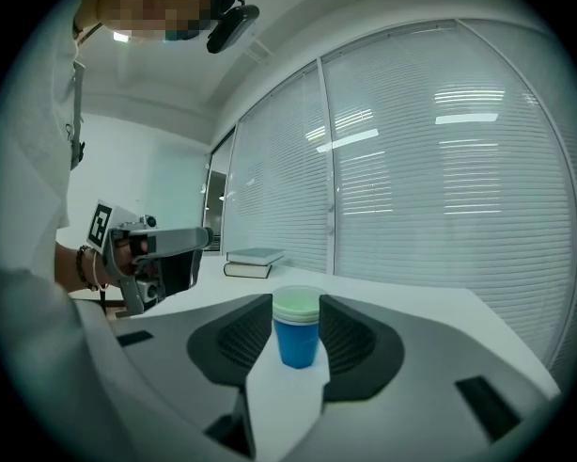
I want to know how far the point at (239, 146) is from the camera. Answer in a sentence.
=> In camera coordinates, the point at (239, 146) has a depth of 125.5 cm.
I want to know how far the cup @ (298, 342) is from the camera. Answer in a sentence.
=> In camera coordinates, the cup @ (298, 342) has a depth of 12.2 cm.
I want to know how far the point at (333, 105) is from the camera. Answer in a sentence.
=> In camera coordinates, the point at (333, 105) has a depth of 59.9 cm.
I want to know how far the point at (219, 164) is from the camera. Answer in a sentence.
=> In camera coordinates, the point at (219, 164) has a depth of 204.6 cm.
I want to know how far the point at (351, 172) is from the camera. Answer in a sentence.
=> In camera coordinates, the point at (351, 172) has a depth of 54.2 cm.
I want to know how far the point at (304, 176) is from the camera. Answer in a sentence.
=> In camera coordinates, the point at (304, 176) has a depth of 70.8 cm.
